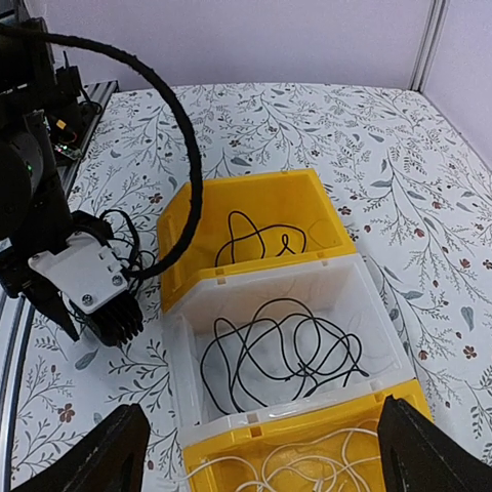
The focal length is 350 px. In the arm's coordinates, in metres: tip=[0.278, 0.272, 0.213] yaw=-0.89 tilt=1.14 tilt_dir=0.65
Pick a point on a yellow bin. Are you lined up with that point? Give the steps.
Yellow bin: pixel (277, 219)
Spot straight below the gripper: (246, 465)
Error right in the picture ≈ 0.037 m
Error up in the picture ≈ 0.267 m
Picture right, in the arm's axes = (cos(yaw), sin(yaw)) = (cos(-0.89), sin(-0.89)) = (0.629, -0.777)
Picture up, in the arm's axes = (-sin(yaw), cos(yaw)) = (0.777, 0.629)
Move = error right * picture right + error up * picture up = 0.037 * (0.629, -0.777) + 0.267 * (0.777, 0.629) = (0.231, 0.139) m
Target = tip + move = (0.278, 0.272) + (0.231, 0.139) = (0.509, 0.411) m
Length of the move = sqrt(0.231^2 + 0.139^2) = 0.270 m
Lined up (within 0.02 m)? 0.270 >= 0.02, so no
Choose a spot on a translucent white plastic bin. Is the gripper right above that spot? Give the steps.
Translucent white plastic bin: pixel (335, 287)
Spot straight below the gripper: (246, 465)
Error right in the picture ≈ 0.080 m
Error up in the picture ≈ 0.148 m
Picture right, in the arm's axes = (cos(yaw), sin(yaw)) = (cos(-0.89), sin(-0.89)) = (0.629, -0.777)
Picture up, in the arm's axes = (-sin(yaw), cos(yaw)) = (0.777, 0.629)
Move = error right * picture right + error up * picture up = 0.080 * (0.629, -0.777) + 0.148 * (0.777, 0.629) = (0.165, 0.031) m
Target = tip + move = (0.278, 0.272) + (0.165, 0.031) = (0.443, 0.303) m
Length of the move = sqrt(0.165^2 + 0.031^2) = 0.168 m
Lined up (within 0.02 m)? 0.168 >= 0.02, so no
